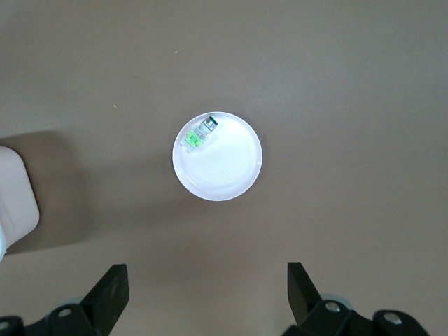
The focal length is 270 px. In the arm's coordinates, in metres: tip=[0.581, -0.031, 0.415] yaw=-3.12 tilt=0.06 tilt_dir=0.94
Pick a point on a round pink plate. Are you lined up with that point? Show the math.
Round pink plate: at (228, 169)
Going straight down, the gripper lands at: (225, 165)
Gap right in the image ≈ 0.004 m
Gap up in the image ≈ -0.007 m
Image right, in the arm's axes = (cos(yaw), sin(yaw)) = (cos(-3.12), sin(-3.12)) = (-1.000, -0.022)
Image up, in the arm's axes = (-sin(yaw), cos(yaw)) = (0.022, -1.000)
Move = gap right × image right + gap up × image up = 0.004 × (-1.000, -0.022) + (-0.007) × (0.022, -1.000) = (-0.004, 0.007) m
Target = tip + move = (0.581, -0.031) + (-0.004, 0.007) = (0.577, -0.024) m
Distance to move = √((-0.004)² + 0.007²) = 0.008 m
Lined up (within 0.02 m)? 0.008 < 0.02, so yes
